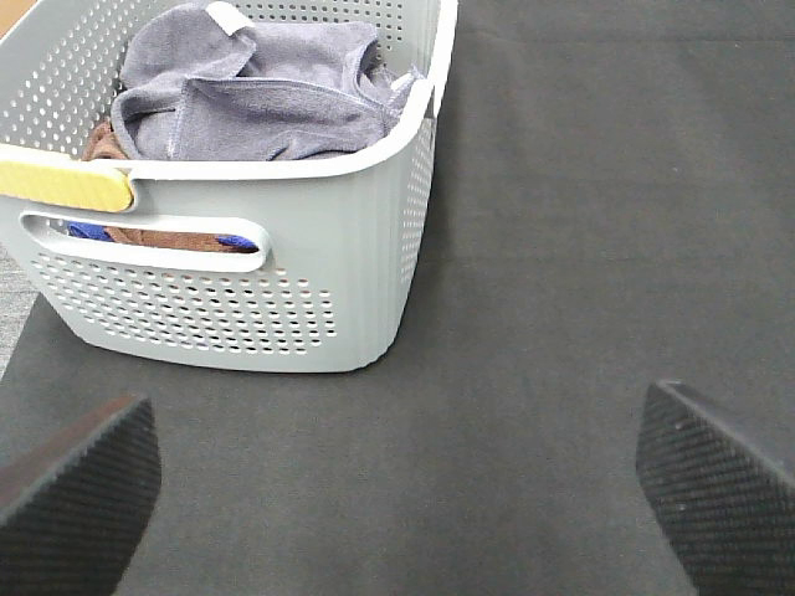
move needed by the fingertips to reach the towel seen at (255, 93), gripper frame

Approximately 93 millimeters to the left, 35 millimeters up and 347 millimeters forward.

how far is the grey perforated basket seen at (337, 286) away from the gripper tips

approx 207 millimeters

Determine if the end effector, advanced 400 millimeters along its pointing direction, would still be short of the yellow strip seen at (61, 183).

no

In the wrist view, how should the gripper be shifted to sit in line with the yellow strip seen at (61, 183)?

138 millimeters to the left and 15 millimeters up in the gripper's own frame.

